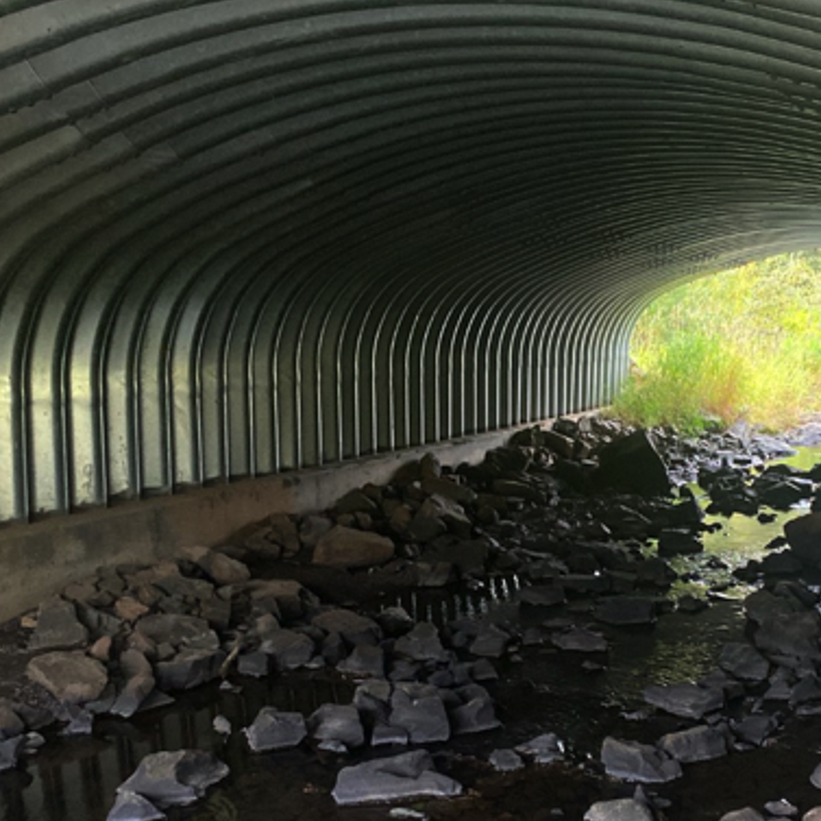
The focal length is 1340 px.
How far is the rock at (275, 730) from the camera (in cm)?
754.7
